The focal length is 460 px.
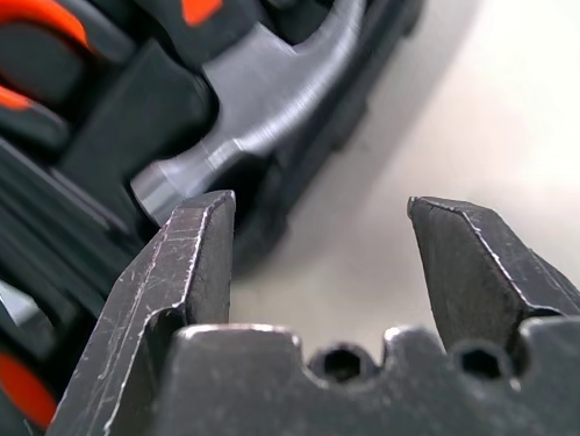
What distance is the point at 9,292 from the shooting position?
14.2 centimetres

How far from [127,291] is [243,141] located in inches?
2.41

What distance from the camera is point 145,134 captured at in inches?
5.26

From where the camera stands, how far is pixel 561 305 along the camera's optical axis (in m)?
0.064

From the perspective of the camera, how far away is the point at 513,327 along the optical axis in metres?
0.066

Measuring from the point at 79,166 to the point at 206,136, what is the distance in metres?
0.043

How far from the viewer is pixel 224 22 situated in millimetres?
125

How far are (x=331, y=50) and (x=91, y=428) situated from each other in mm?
96

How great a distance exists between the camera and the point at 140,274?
0.235ft

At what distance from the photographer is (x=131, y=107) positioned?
0.442 feet

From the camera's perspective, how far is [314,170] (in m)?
0.129

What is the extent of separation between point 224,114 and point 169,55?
2.9cm

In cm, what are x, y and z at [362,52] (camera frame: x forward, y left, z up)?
(12.0, -1.9, 4.4)

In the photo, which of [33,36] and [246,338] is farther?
[33,36]

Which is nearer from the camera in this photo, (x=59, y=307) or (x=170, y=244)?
(x=170, y=244)

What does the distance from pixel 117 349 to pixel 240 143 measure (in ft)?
0.228

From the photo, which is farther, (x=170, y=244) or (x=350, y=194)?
(x=350, y=194)

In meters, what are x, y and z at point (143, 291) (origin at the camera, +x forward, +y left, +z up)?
(0.067, 0.021, -0.011)

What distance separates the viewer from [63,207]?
137mm

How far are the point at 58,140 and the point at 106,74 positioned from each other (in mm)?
25

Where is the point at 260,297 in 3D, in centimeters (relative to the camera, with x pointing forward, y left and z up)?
(13.8, 0.8, -2.3)
